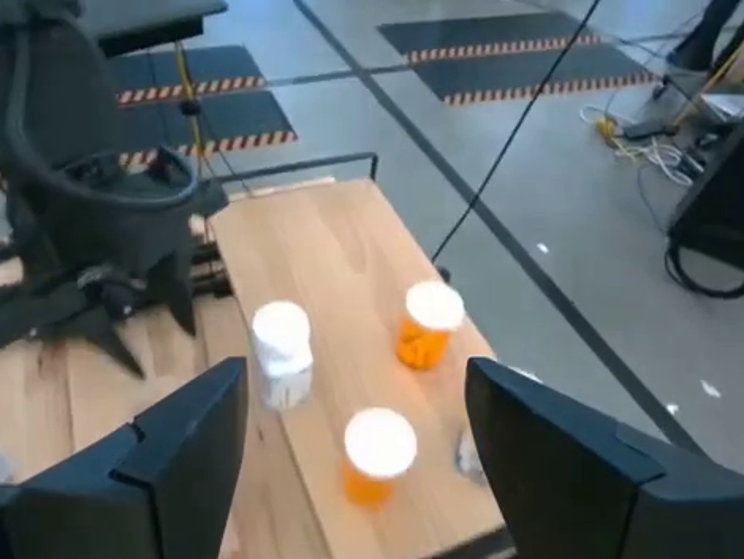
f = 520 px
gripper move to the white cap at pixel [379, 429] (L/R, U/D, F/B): 0.030 m right, then 0.143 m down, then 0.178 m forward
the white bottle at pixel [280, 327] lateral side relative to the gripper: left
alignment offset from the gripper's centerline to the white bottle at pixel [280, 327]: 0.034 m left, then 0.094 m down
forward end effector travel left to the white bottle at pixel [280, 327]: 0.226 m
